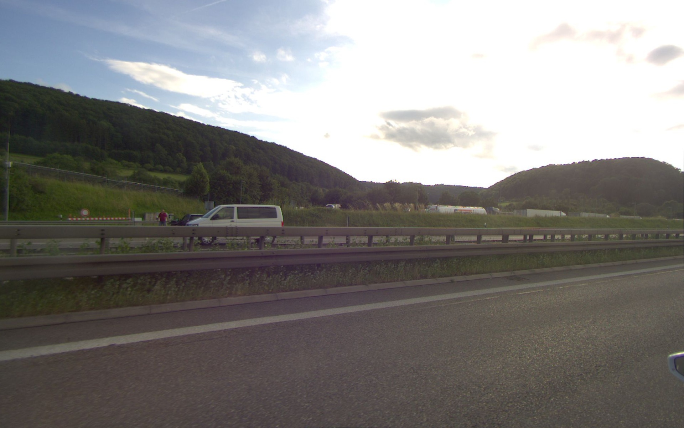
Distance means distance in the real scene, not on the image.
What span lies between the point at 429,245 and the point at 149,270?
6.23m

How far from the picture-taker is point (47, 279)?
17.0 feet

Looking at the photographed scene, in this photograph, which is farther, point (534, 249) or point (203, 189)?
point (203, 189)

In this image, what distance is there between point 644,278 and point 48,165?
2238 inches

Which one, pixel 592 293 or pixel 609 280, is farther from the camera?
pixel 609 280

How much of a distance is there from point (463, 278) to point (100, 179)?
5543cm

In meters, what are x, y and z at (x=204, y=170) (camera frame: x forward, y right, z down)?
(57.35, -22.90, -7.22)

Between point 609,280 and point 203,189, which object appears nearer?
point 609,280

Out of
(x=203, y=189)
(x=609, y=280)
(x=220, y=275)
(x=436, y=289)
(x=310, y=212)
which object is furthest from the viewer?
(x=203, y=189)

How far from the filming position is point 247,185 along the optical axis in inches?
2843

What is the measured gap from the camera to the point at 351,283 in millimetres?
7240

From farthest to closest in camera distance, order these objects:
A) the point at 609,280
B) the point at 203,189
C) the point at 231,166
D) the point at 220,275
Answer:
the point at 231,166
the point at 203,189
the point at 609,280
the point at 220,275

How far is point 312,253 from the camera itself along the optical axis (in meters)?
7.33

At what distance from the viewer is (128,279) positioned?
226 inches

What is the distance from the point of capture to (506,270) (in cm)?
982

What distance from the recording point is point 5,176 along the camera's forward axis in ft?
106

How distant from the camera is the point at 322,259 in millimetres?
7291

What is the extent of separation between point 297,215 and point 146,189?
42016 millimetres

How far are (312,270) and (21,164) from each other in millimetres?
51950

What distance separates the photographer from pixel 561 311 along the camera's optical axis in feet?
18.7

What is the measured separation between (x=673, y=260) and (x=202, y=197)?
63.0 m

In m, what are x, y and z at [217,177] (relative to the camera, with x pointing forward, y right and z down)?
(65.30, -23.60, -6.93)

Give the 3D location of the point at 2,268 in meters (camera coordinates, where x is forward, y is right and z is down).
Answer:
(4.77, -4.65, 0.68)
